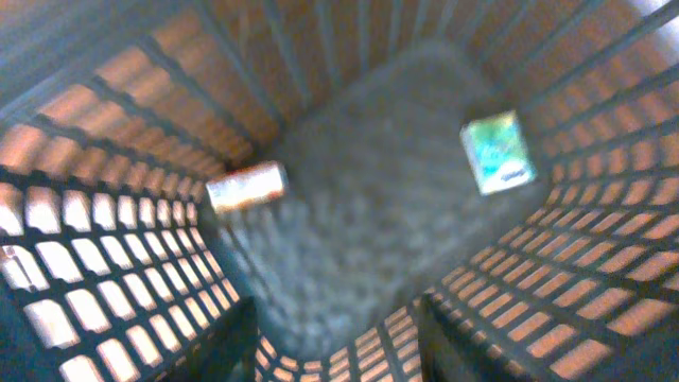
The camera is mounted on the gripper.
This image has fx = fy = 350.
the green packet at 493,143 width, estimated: 64mm
